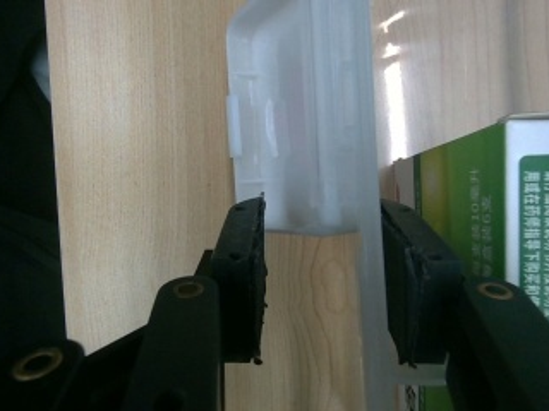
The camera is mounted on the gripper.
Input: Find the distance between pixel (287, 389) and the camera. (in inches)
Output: Roughly 6.8in.
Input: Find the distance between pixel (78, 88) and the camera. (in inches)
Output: Roughly 7.0in.
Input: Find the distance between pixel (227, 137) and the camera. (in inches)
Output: Roughly 6.8in.
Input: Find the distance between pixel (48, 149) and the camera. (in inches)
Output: Roughly 9.6in.
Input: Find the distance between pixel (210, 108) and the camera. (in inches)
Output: Roughly 6.8in.
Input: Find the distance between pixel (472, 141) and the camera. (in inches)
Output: Roughly 3.2in.
